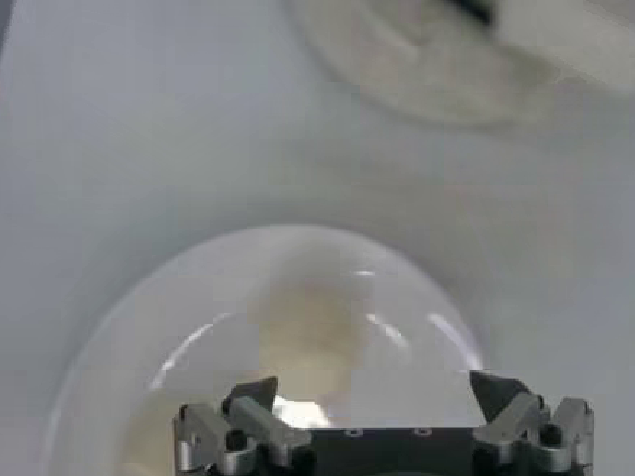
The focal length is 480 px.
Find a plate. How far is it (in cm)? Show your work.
Location: (298, 304)
Edges: (48, 442), (444, 295)
Size in pixels = √((444 - 48)² + (442 - 295)²) = 422 px
Physical size ≈ 29.3 cm
Distance = focal length × physical size / size in pixels = 480 × 29.3 / 422 = 33.3 cm
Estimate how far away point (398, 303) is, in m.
0.371
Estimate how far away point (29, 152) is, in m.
0.314
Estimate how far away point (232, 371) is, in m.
0.344
